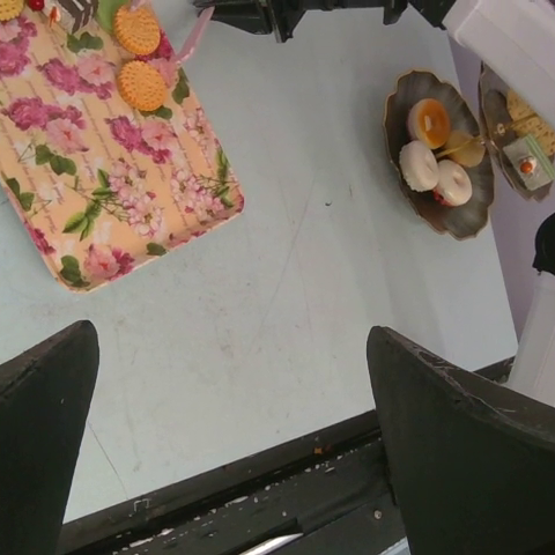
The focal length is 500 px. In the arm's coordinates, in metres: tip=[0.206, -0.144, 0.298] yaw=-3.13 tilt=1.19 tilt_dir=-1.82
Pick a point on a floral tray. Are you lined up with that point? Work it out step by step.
Floral tray: pixel (118, 179)
Going straight down, the gripper lands at: (30, 371)
Error right in the image ≈ 0.060 m
Error up in the image ≈ 0.173 m
Image right, in the arm's axes = (cos(yaw), sin(yaw)) = (cos(-3.13), sin(-3.13)) = (-1.000, -0.012)
Image up, in the arm's axes = (-sin(yaw), cos(yaw)) = (0.012, -1.000)
Move = error right · image right + error up · image up = 0.060 · (-1.000, -0.012) + 0.173 · (0.012, -1.000) = (-0.058, -0.174) m
Target = tip + move = (0.206, -0.144) + (-0.058, -0.174) = (0.148, -0.318) m
Length of the move = √((-0.058)² + (-0.174)²) = 0.183 m
Lined up (within 0.02 m)? 0.183 ≥ 0.02, so no
